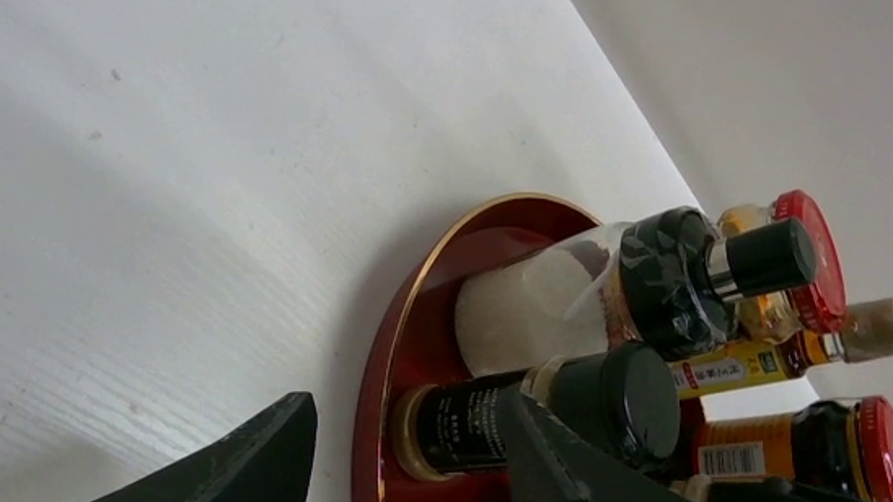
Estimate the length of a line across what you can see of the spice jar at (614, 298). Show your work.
Actual size ~ 14.4 cm
Edges: (456, 336), (814, 251)
Size in the image = sqrt((814 - 456)**2 + (336 - 251)**2) = 368 px
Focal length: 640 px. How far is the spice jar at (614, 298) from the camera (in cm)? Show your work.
Depth = focal length * actual size / size in the image = 640 * 14.4 / 368 = 25.0 cm
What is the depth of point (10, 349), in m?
0.17
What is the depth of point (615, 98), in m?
0.50
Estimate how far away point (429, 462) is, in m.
0.25
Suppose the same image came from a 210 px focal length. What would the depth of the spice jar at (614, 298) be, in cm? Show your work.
Depth = focal length * actual size / size in the image = 210 * 14.4 / 368 = 8.2 cm
